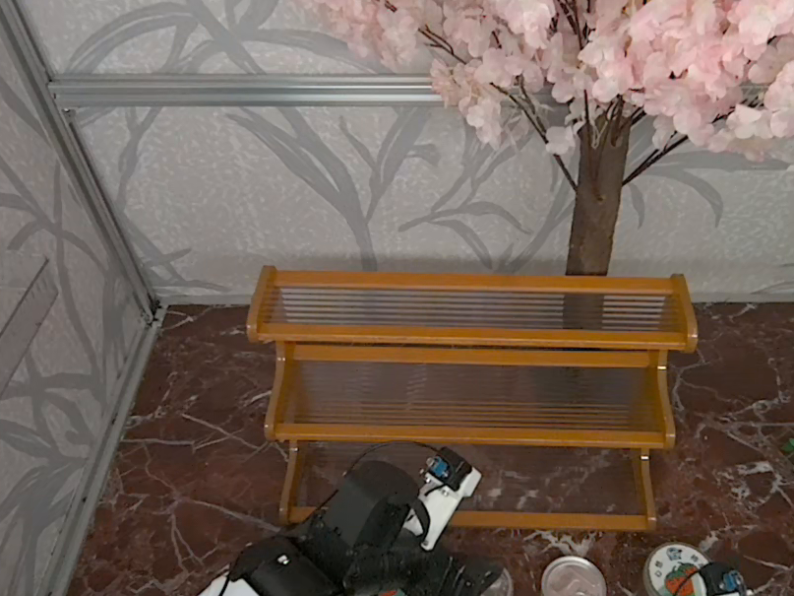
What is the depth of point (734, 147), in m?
0.64
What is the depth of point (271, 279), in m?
0.84
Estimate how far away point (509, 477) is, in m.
1.02
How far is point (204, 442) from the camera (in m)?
1.06
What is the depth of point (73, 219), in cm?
106.6
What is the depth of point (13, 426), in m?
0.93
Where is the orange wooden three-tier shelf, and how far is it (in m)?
(552, 387), 1.130 m
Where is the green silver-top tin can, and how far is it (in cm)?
(573, 587), 85.4 cm
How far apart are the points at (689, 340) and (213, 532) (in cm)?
65.6
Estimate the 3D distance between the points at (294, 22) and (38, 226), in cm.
44.3
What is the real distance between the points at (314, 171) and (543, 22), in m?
0.58
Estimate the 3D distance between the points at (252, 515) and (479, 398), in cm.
36.7
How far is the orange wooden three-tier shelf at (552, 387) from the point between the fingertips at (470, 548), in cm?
39.9
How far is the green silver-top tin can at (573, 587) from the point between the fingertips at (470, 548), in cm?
15.1
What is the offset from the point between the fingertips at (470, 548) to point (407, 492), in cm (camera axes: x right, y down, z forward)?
-5.7, -9.1, -16.7
